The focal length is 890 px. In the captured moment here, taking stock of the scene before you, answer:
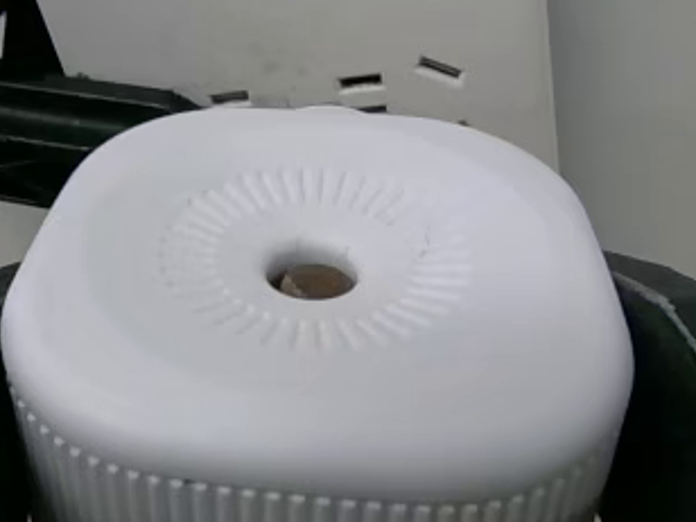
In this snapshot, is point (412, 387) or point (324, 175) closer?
point (412, 387)

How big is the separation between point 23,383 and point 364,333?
0.095 feet

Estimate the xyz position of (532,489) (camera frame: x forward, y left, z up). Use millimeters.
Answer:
(70, -14, -17)

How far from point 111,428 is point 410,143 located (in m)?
0.051

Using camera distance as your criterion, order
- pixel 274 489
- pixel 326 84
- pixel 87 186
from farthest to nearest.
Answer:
pixel 326 84
pixel 87 186
pixel 274 489

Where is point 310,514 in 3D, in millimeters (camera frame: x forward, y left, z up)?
(67, 3, -19)

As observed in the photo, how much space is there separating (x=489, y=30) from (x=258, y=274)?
2.86 inches

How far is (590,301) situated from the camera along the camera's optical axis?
82mm

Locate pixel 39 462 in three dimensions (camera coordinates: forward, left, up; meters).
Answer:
(0.073, 0.026, -0.017)

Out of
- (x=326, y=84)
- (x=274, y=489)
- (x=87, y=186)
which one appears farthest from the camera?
(x=326, y=84)

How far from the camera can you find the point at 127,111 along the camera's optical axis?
0.141m

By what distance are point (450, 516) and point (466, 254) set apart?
2.8 cm

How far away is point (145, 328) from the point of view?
0.241 feet

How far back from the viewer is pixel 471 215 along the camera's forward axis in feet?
0.303

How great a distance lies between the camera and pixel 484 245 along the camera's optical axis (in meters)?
0.089

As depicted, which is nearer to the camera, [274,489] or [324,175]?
[274,489]

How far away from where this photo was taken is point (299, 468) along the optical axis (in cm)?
6.6

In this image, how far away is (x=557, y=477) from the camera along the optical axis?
71mm

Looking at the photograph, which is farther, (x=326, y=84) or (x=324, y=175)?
(x=326, y=84)

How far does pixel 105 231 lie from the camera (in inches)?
3.33

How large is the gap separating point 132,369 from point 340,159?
0.040m

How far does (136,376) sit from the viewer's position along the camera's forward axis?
69mm

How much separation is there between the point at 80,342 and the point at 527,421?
0.117 feet
